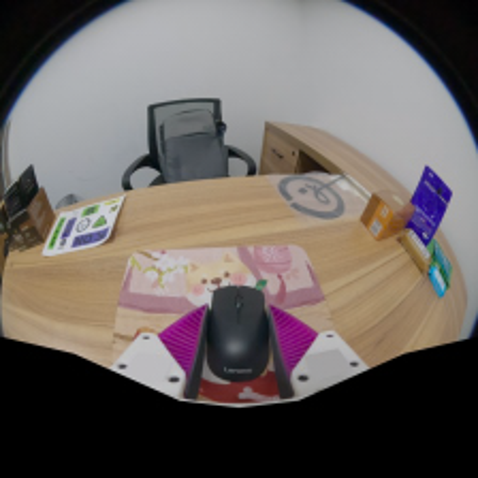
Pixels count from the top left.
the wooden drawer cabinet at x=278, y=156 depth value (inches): 38
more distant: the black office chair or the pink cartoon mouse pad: black office chair
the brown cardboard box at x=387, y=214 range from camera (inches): 10
